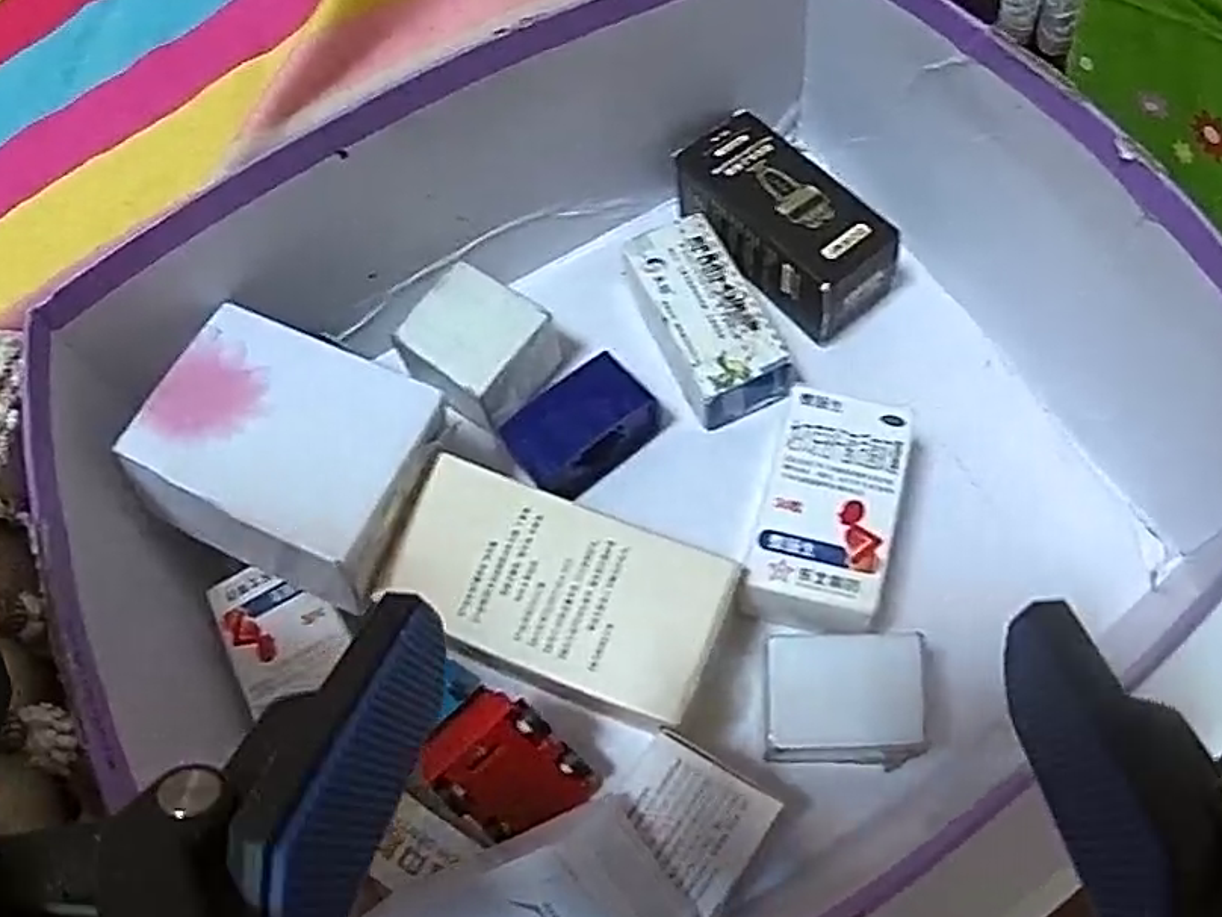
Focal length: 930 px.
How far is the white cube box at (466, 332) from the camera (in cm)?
32.9
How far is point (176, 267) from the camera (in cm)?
25.0
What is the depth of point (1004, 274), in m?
0.324
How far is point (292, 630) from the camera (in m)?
0.251
